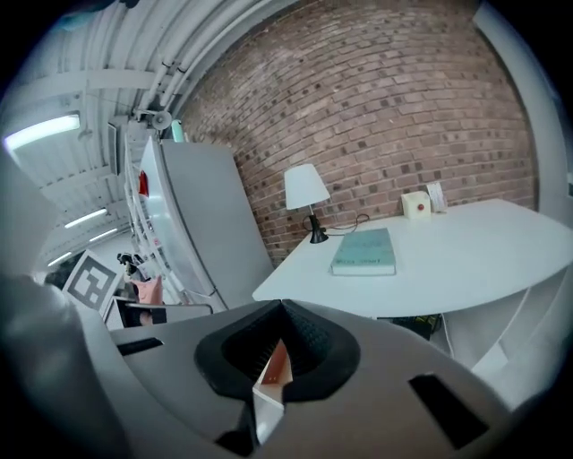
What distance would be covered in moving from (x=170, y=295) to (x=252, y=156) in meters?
1.857

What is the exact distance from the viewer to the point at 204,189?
2.065ft

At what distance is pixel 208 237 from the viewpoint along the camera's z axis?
61.4cm

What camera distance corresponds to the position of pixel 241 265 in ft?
2.502

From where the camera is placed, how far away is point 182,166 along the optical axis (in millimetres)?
526

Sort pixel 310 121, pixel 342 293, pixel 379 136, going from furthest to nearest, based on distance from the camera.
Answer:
pixel 310 121 → pixel 379 136 → pixel 342 293

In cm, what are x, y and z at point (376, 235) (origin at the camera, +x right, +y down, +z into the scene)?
(30.9, 1.0, 40.9)

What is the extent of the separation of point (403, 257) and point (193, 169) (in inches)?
36.73

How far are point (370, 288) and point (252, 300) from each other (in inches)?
28.27

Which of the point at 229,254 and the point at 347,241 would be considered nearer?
the point at 347,241

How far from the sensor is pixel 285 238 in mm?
959

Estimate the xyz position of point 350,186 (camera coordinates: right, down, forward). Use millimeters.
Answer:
(341, -244, 649)

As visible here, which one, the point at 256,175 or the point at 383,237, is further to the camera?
the point at 256,175

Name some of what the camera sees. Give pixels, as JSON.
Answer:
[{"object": "drawer", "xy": [273, 369]}]

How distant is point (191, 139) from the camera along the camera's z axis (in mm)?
1022

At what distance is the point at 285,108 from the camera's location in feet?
2.064

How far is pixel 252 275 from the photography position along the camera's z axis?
82.9 centimetres

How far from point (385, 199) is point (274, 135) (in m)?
0.732
